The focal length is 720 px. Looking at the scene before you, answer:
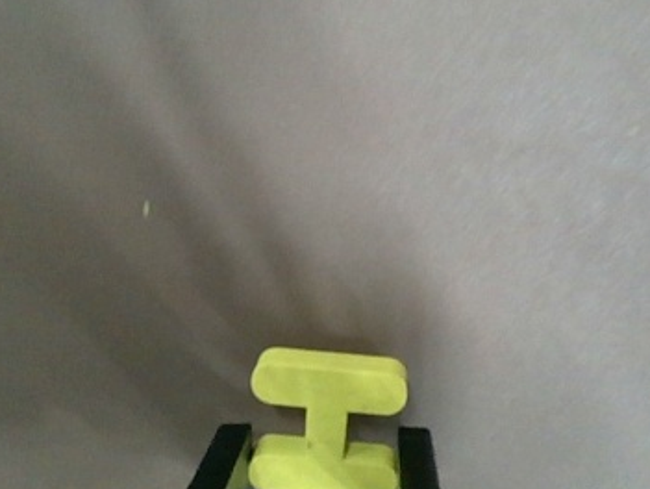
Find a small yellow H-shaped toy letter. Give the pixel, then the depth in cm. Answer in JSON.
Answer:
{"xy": [325, 423], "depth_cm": 14.4}

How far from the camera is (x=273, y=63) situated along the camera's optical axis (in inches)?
5.66

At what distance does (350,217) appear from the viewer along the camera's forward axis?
152mm

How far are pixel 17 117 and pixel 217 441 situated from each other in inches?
3.09

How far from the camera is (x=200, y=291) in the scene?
0.517ft

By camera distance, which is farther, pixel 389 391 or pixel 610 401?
pixel 610 401

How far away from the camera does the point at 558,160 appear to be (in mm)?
148

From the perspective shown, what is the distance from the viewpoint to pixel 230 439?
15.5cm

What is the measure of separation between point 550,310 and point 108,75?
0.347ft

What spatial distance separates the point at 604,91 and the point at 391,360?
0.070 m

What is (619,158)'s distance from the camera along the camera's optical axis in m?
0.147

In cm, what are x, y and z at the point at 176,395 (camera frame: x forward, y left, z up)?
(16.5, 3.3, -3.4)

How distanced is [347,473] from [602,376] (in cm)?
6.3

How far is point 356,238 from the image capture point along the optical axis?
153 mm

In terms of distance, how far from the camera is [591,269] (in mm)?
154

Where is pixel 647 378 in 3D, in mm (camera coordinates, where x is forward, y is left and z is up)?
(161, -74, -31)
